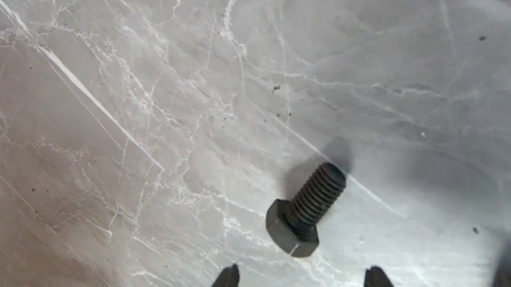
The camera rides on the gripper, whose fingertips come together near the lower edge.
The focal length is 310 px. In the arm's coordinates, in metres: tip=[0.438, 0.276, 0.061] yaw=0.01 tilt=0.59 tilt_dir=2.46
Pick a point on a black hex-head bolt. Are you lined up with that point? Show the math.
Black hex-head bolt: at (291, 219)
Spot straight below the gripper: (345, 222)
Error right in the picture ≈ -0.017 m
Error up in the picture ≈ 0.005 m
Picture right, in the arm's axes = (cos(yaw), sin(yaw)) = (cos(0.01), sin(0.01)) = (1.000, 0.010)
Picture up, in the arm's axes = (-sin(yaw), cos(yaw)) = (-0.010, 1.000)
Move = error right × picture right + error up × picture up = -0.017 × (1.000, 0.010) + 0.005 × (-0.010, 1.000) = (-0.017, 0.005) m
Goal = tip + move = (0.438, 0.276) + (-0.017, 0.005) = (0.421, 0.281) m
Distance to move = √((-0.017)² + 0.005²) = 0.018 m
Lined up (within 0.02 m)? 0.018 < 0.02, so yes
